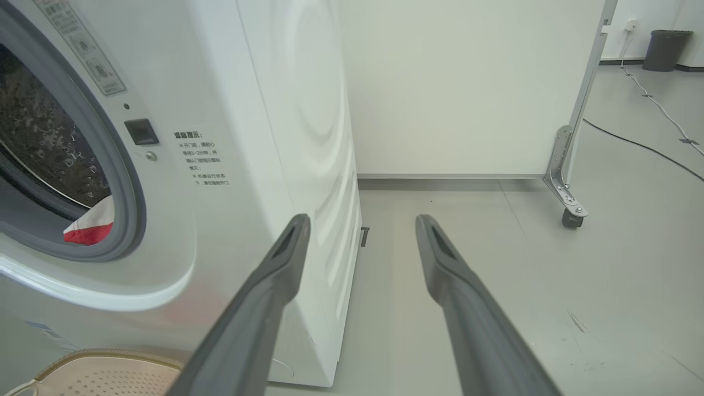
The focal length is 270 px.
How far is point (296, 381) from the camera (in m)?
0.463
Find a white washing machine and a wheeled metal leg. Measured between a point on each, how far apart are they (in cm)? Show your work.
White washing machine: at (174, 106), depth ~ 18.5 cm
Wheeled metal leg: at (575, 213), depth ~ 69.8 cm
Offset in the image plane ~ 72.6 cm
Depth offset = 69.8 - 18.5 = 51.3 cm
Distance = sqrt(offset in the image plane**2 + depth offset**2) = sqrt(72.6**2 + 51.3**2) = 88.9 cm
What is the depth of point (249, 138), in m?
0.210
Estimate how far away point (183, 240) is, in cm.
29.4
